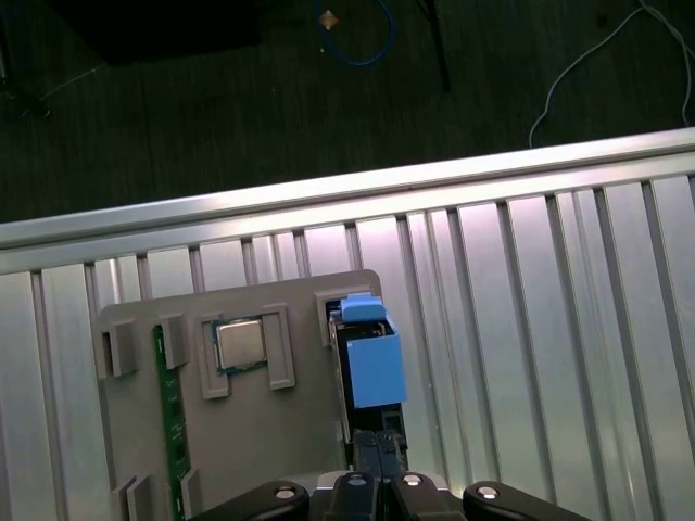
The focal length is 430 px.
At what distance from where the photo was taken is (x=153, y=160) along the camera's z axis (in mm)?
1132

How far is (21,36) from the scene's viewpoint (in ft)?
3.746

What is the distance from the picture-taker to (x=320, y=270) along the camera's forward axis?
324mm

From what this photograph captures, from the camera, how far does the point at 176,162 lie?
1133mm

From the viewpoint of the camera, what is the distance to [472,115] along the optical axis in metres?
1.178

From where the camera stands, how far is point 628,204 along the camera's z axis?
0.337m

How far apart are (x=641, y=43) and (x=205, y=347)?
1.496 meters

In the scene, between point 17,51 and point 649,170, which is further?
point 17,51

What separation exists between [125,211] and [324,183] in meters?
0.151

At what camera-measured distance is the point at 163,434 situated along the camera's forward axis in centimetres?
30.6

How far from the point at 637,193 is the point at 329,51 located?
40.55 inches

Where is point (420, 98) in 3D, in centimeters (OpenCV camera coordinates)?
(20.1, -45.9, 117.5)

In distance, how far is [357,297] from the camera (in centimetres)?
17.0

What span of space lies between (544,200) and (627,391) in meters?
0.160

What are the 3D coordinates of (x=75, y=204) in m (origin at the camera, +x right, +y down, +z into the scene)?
(-0.716, -0.159, 1.118)

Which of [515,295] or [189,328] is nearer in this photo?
[189,328]

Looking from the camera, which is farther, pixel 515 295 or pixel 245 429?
pixel 515 295

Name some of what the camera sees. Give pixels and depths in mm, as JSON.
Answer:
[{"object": "slatted metal table", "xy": [542, 327], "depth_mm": 329}, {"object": "disk", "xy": [369, 364], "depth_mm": 164}, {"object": "green memory stick", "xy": [169, 424], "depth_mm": 287}, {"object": "grey holder plate", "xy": [272, 444], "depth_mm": 309}, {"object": "square processor chip", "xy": [240, 344], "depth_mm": 303}]
